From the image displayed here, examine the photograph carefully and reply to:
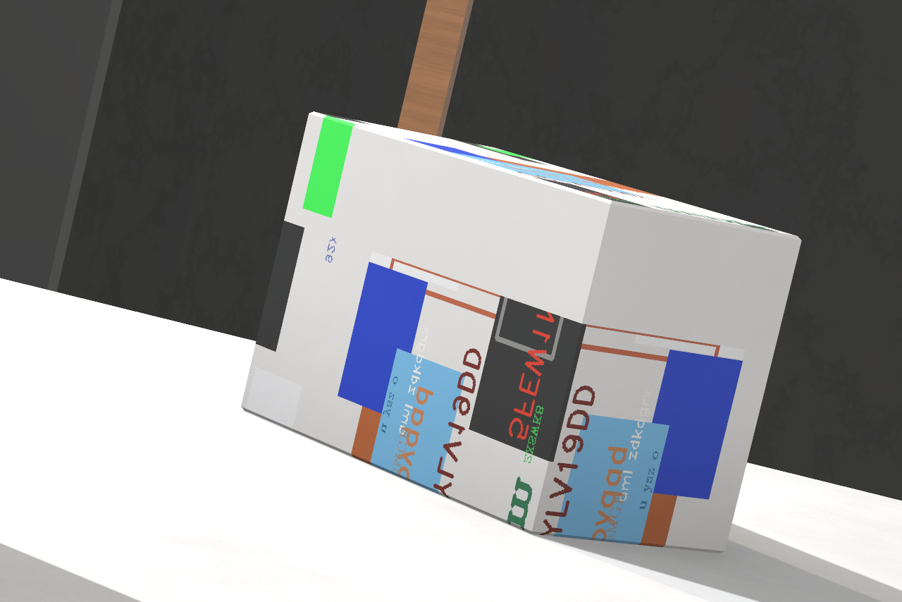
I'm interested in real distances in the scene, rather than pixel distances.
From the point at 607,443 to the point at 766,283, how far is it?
5.8cm

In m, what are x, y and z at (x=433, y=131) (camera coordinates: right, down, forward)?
(-0.016, -0.158, 3.076)

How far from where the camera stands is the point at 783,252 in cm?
79.4

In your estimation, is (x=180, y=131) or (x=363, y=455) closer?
(x=363, y=455)

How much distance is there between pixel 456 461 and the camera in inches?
30.98

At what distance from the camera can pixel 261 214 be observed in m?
5.13

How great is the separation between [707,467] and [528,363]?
5.5 cm

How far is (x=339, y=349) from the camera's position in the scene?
0.83m

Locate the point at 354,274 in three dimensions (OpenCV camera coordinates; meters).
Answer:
(-0.024, -0.007, 0.826)

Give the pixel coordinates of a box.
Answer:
(520, 335)

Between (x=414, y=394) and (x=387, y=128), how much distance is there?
0.273 ft

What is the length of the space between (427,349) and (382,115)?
13.556 feet

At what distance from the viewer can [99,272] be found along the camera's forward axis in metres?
5.47

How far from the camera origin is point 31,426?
2.456 ft

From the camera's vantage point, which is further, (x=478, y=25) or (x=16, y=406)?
(x=478, y=25)

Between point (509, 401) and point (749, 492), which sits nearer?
point (509, 401)

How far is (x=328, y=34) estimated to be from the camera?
16.578 feet

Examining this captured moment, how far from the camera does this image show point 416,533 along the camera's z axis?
727mm
